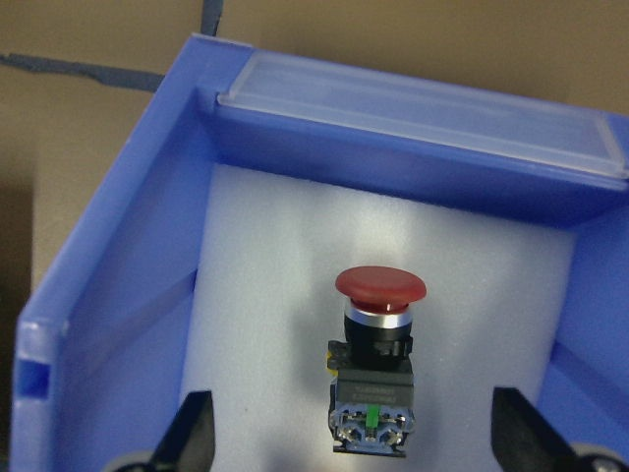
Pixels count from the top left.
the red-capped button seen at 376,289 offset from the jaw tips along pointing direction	3.0cm
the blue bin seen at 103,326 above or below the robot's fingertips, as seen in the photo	above
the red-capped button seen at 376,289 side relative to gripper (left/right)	right
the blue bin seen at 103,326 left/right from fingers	left: 7.5cm
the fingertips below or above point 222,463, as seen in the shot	above
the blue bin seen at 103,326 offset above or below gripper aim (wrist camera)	up: 3.3cm
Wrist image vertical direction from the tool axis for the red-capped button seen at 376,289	up
